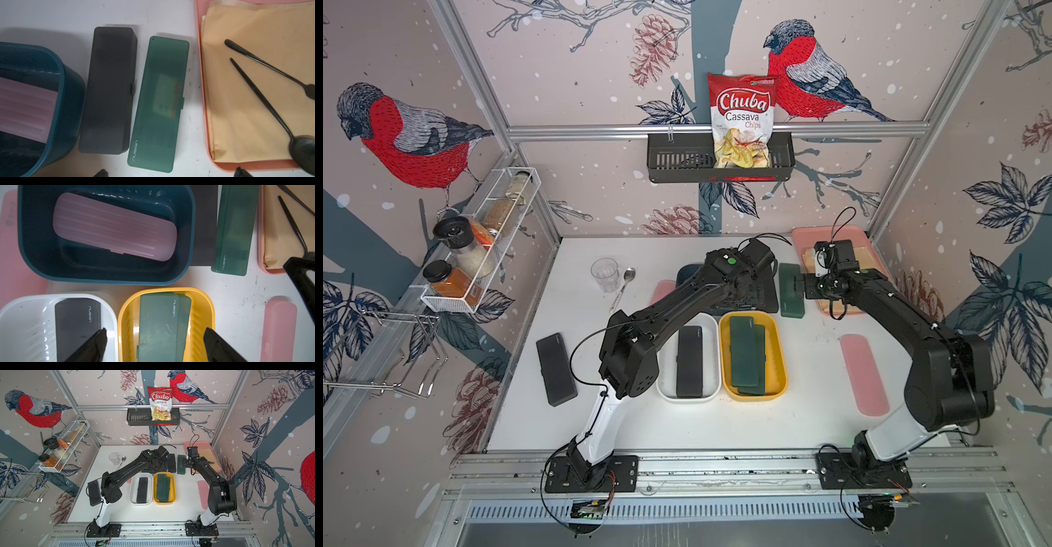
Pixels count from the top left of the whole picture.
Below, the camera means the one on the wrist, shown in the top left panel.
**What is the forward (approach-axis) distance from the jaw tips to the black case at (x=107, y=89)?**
13.1 centimeters.

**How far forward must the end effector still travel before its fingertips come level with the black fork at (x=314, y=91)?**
14.1 centimeters.

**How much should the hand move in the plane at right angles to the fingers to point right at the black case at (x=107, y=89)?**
Left: 10.3 centimeters / up: 1.2 centimeters.

